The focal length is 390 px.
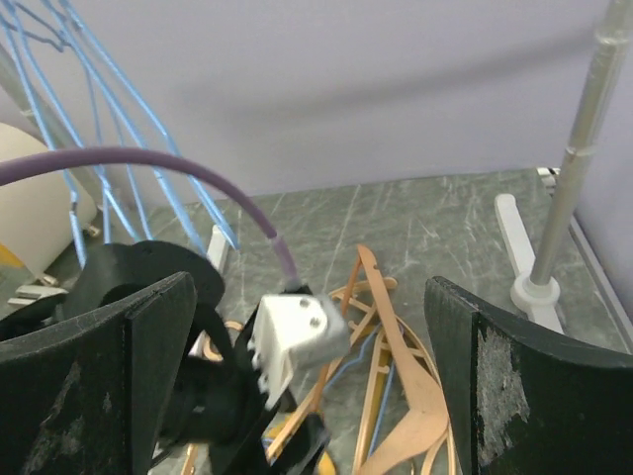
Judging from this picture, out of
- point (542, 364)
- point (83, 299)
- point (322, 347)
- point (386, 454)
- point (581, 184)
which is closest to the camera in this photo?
point (542, 364)

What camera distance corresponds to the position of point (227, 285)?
0.65 metres

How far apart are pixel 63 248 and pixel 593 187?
0.94 meters

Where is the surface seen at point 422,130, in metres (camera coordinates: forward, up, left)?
(0.676, 0.182, -0.172)

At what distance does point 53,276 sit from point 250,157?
1.432 feet

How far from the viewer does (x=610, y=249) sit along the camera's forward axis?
1.922 ft

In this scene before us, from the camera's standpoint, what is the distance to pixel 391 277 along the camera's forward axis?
1.992 feet

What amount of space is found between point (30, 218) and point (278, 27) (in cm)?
49.6

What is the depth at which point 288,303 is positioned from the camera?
0.26 meters

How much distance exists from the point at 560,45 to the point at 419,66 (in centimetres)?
19.9

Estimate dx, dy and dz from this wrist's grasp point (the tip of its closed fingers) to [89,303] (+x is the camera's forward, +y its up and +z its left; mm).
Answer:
(35, -16, 109)

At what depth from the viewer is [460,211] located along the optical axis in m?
0.68

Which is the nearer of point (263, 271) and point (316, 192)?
point (263, 271)

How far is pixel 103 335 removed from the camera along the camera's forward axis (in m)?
0.09

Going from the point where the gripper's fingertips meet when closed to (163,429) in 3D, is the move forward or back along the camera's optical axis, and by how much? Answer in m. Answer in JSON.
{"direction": "forward", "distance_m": 0.085}

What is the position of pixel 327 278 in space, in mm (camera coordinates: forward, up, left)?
(627, -70, -6)

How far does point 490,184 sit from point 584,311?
272 mm

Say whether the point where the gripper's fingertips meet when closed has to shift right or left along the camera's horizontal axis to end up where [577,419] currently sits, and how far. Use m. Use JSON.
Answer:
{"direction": "right", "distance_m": 0.042}

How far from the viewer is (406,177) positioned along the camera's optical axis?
753 millimetres

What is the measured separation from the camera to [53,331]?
0.294 ft

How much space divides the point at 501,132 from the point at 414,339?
0.40 m

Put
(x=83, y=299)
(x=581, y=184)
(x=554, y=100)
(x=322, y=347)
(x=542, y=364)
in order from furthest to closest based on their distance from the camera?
(x=554, y=100)
(x=581, y=184)
(x=322, y=347)
(x=83, y=299)
(x=542, y=364)

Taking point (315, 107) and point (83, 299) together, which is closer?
point (83, 299)

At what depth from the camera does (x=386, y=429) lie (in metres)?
0.47

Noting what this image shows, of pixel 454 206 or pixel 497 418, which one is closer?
pixel 497 418

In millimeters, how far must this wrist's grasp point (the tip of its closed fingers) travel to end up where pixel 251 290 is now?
506

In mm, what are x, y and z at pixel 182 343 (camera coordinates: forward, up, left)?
(137, -39, 50)
